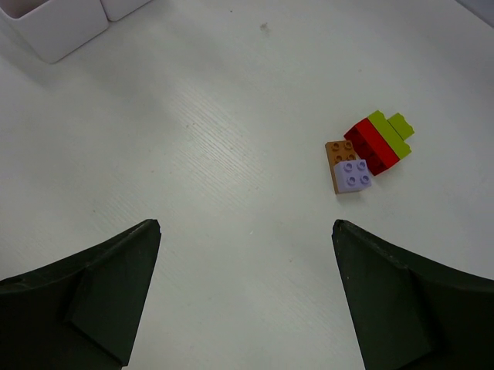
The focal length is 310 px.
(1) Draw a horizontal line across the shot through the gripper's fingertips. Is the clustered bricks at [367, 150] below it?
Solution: no
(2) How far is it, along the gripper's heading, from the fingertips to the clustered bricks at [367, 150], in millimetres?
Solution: 180
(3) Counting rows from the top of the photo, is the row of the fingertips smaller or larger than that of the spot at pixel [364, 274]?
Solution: smaller
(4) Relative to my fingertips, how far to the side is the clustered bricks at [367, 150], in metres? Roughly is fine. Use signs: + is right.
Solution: +0.14
